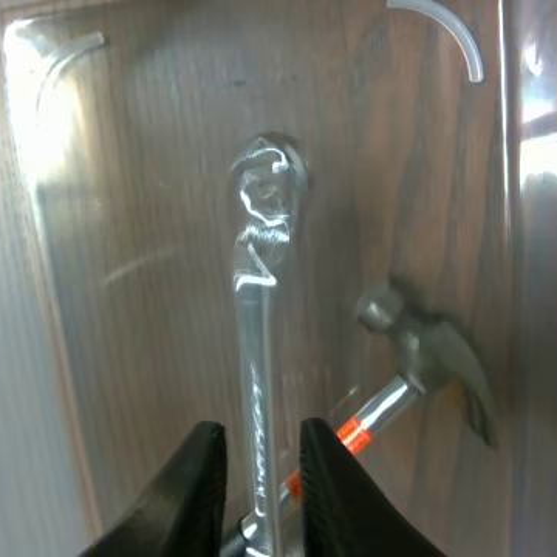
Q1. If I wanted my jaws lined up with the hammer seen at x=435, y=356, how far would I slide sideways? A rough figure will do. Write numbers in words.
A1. six centimetres to the right

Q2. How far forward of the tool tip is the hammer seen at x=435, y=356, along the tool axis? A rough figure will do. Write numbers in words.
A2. eight centimetres

